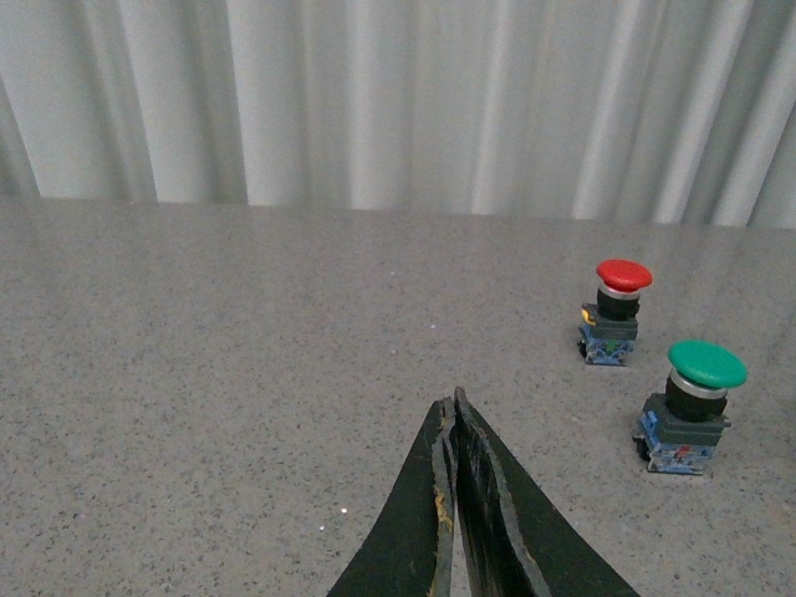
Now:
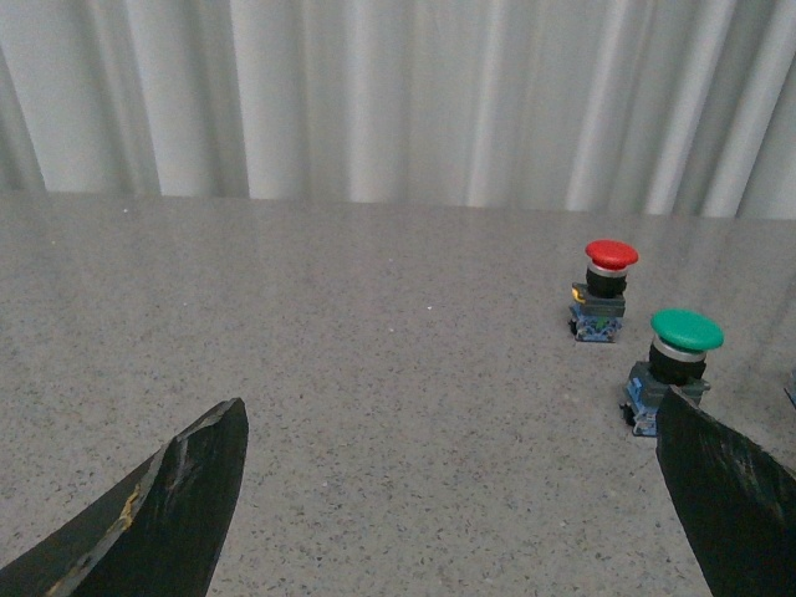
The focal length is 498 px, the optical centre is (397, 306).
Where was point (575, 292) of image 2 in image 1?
[585, 314]
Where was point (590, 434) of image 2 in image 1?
[602, 470]
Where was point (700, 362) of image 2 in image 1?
[721, 399]
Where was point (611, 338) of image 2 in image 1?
[622, 361]
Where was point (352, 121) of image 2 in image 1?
[353, 126]
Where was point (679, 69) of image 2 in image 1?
[691, 73]
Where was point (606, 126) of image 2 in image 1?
[615, 132]
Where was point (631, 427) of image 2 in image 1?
[645, 462]
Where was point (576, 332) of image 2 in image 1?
[586, 355]
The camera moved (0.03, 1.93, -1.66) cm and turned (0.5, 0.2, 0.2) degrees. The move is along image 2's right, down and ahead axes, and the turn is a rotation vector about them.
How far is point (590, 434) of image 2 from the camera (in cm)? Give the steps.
Same point in image 1: (602, 470)
Lens distortion: small
Corrected for the turn = (602, 470) rotated by (-0.5, -0.2, -0.2) degrees = (601, 474)
Parallax in y = 474 - 434 = 40 px
Pixels from centre = 474 - 306 = 168 px
Depth = (focal length · move down - pixels from centre · move ahead) / parallax = (498 · 1.93 - 168 · (-1.66)) / 40 = (961.14 - (-278.88)) / 40 = 1240.02 / 40 = 31.0 cm
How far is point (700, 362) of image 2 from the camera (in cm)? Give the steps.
Same point in image 1: (721, 399)
Lens distortion: small
Corrected for the turn = (721, 399) rotated by (-0.5, -0.2, -0.2) degrees = (719, 402)
Parallax in y = 402 - 362 = 40 px
Pixels from centre = 402 - 306 = 96 px
Depth = (focal length · move down - pixels from centre · move ahead) / parallax = (498 · 1.93 - 96 · (-1.66)) / 40 = (961.14 - (-159.36)) / 40 = 1120.5 / 40 = 28.0 cm
